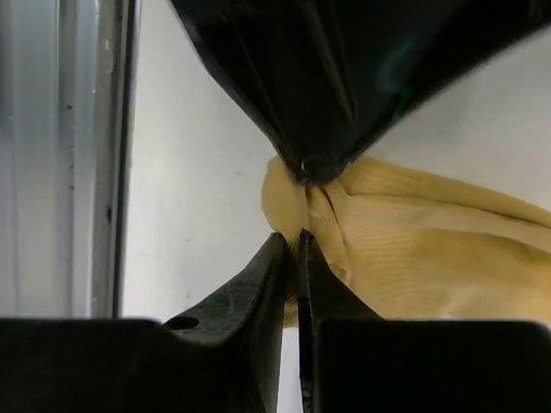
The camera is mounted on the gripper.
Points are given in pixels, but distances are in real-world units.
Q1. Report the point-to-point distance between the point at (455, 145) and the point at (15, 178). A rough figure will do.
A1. 20 cm

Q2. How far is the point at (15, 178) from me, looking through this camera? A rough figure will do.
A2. 21 cm

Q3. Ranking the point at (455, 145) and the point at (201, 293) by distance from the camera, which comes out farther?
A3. the point at (201, 293)

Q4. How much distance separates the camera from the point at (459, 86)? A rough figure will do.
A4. 16 cm

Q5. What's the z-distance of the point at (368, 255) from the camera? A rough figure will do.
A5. 18 cm

